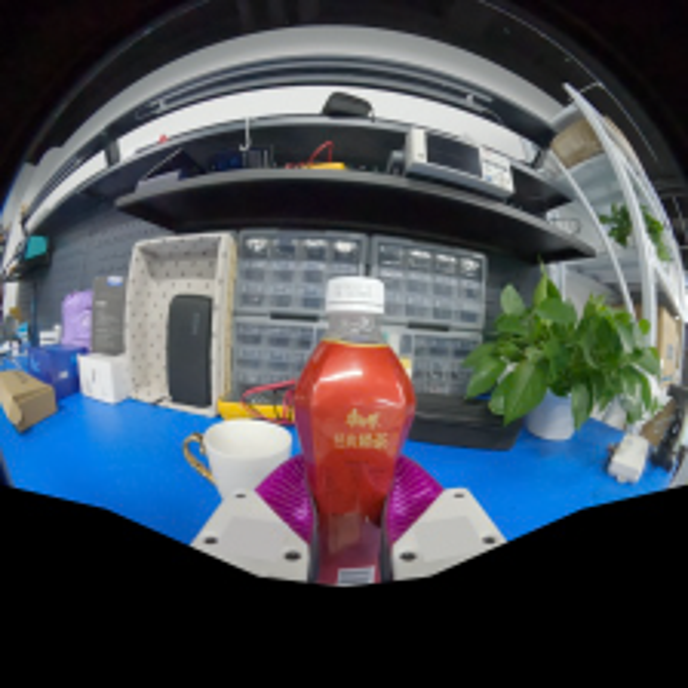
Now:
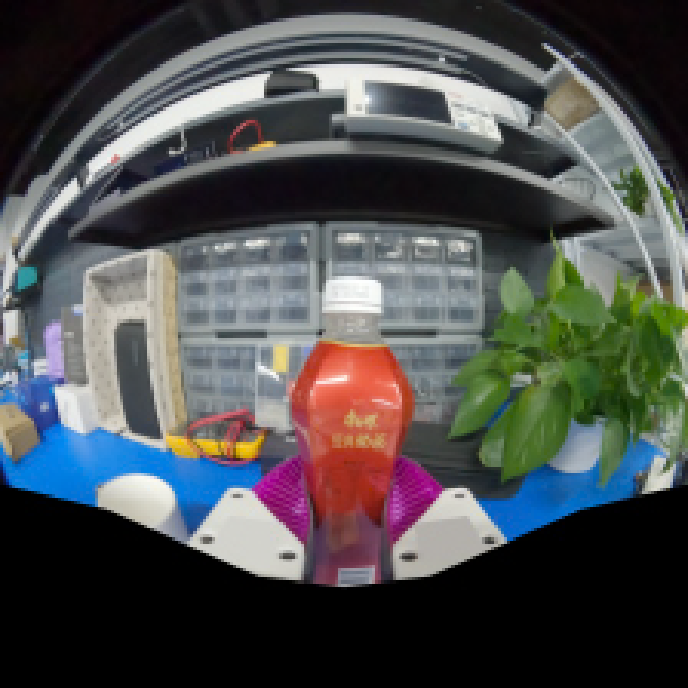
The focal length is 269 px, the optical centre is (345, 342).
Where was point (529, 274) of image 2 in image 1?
[521, 289]
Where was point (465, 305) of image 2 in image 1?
[471, 309]
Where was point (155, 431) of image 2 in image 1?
[205, 399]
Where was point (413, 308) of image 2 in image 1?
[433, 308]
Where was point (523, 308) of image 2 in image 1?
[516, 312]
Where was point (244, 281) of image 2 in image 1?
[301, 273]
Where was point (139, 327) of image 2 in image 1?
[203, 300]
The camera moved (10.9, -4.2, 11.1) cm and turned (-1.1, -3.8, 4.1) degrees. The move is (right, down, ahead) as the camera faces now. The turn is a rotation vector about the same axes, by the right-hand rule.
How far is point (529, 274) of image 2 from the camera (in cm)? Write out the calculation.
Match in image 1: (521, 289)
Lens distortion: too large to triangulate
Estimated depth ≈ 57.7 cm
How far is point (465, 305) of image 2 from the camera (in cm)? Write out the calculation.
Match in image 1: (471, 309)
Lens distortion: too large to triangulate
Estimated depth ≈ 43.1 cm
